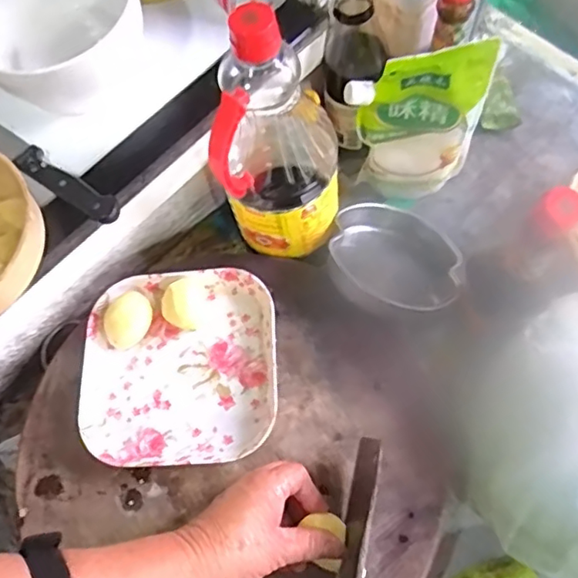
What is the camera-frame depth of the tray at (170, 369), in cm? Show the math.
Opposite edges: (81, 367), (276, 367)
Real span across the line of sight ≈ 17.9 cm
Apparent span = 276 - 81 = 195 px
Focal length ≈ 570 px
Depth = focal length × real span / apparent span = 570 × 17.9 / 195 = 52.3 cm
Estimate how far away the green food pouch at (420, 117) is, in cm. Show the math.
Opposite edges: (497, 37), (357, 181)
Real span across the line of sight ≈ 20.2 cm
Apparent span = √((497 - 357)² + (181 - 37)²) = 201 px
Depth = focal length × real span / apparent span = 570 × 20.2 / 201 = 57.3 cm
